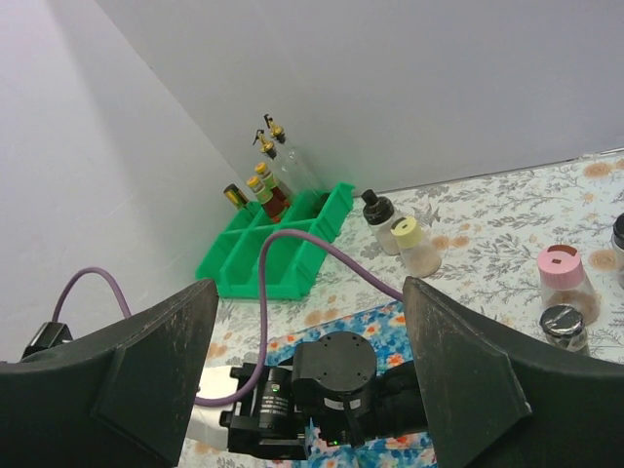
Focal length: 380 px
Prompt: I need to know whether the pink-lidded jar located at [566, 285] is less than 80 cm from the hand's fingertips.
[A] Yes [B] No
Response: A

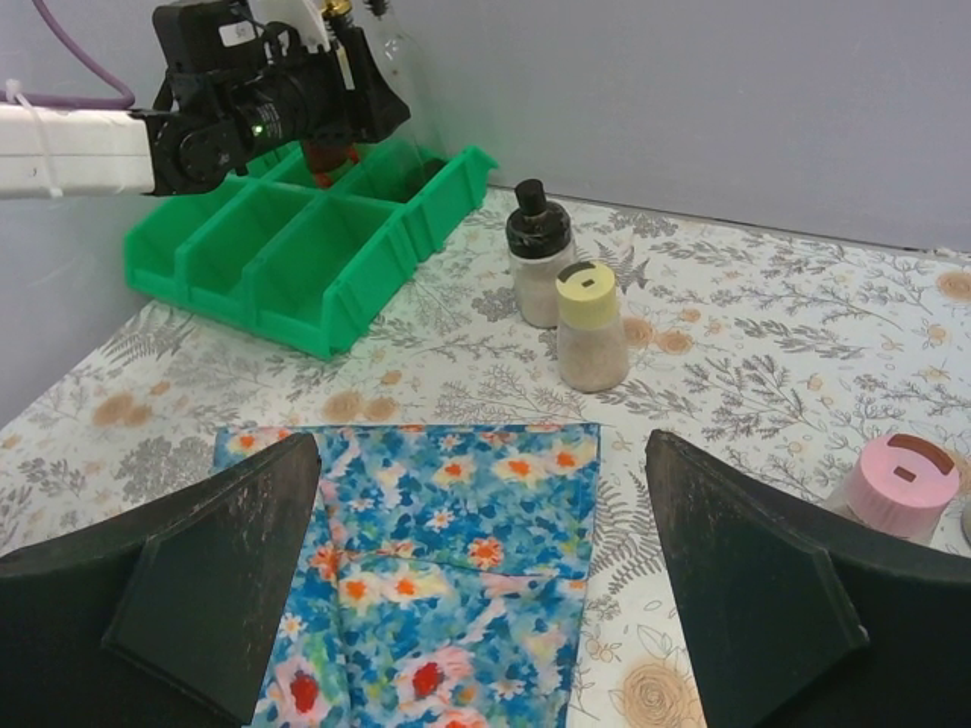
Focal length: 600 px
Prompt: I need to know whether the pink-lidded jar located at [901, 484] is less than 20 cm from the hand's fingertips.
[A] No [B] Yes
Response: A

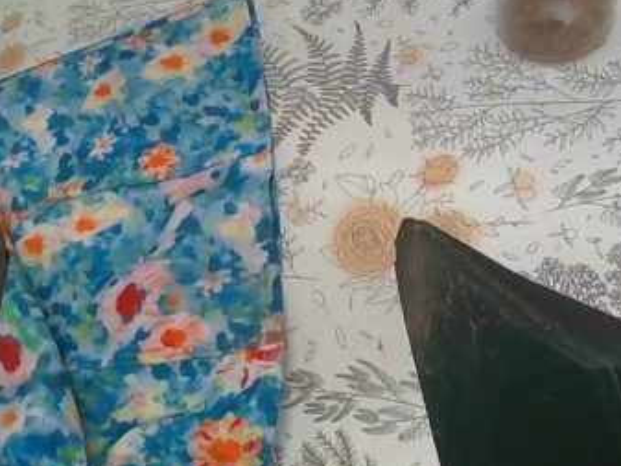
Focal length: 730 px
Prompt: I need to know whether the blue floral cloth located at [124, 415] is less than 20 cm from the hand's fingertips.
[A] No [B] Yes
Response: A

